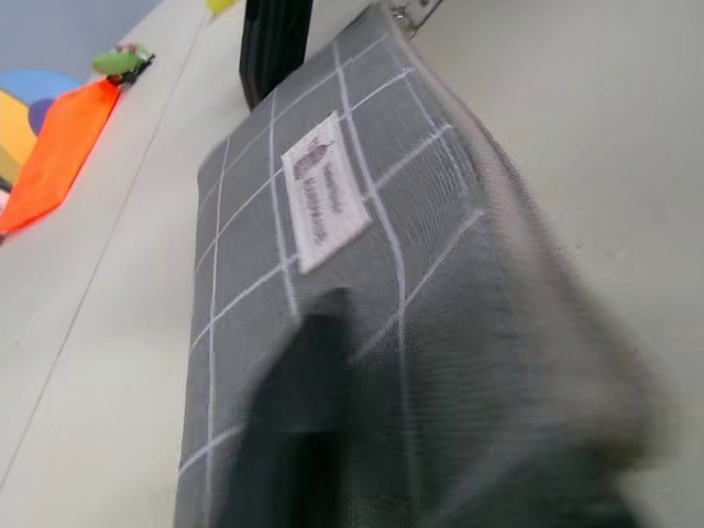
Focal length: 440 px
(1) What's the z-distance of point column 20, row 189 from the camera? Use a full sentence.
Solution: Point column 20, row 189 appears at a camera distance of 50.3 centimeters.
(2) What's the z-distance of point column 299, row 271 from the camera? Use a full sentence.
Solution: Point column 299, row 271 appears at a camera distance of 12.7 centimeters.
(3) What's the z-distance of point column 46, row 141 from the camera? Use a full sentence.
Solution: Point column 46, row 141 appears at a camera distance of 52.5 centimeters.
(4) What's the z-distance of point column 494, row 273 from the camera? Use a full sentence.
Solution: Point column 494, row 273 appears at a camera distance of 8.9 centimeters.
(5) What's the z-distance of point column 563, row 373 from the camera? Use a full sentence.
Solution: Point column 563, row 373 appears at a camera distance of 8.1 centimeters.
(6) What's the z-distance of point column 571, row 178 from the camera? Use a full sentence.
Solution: Point column 571, row 178 appears at a camera distance of 10.6 centimeters.
